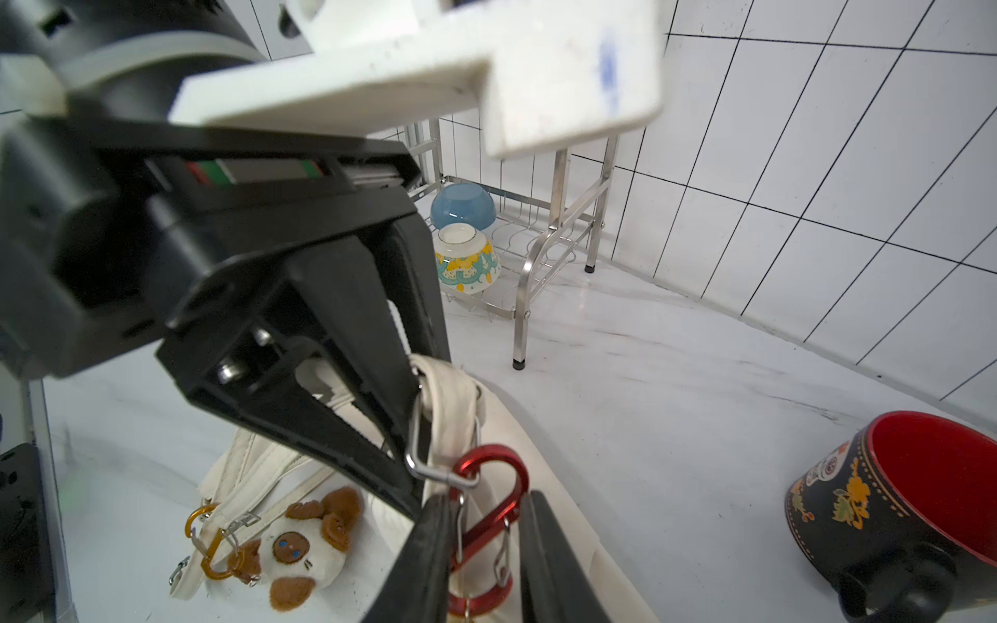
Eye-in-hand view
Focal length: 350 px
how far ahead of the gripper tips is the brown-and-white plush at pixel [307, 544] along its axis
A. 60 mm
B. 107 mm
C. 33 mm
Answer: B
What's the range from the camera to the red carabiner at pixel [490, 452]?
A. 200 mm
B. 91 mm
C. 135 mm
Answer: B
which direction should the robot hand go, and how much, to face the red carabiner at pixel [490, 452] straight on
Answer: right by 1 mm / up by 16 mm
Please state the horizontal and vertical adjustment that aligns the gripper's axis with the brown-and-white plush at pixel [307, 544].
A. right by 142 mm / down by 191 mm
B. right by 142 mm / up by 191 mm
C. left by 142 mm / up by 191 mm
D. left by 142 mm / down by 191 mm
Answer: D
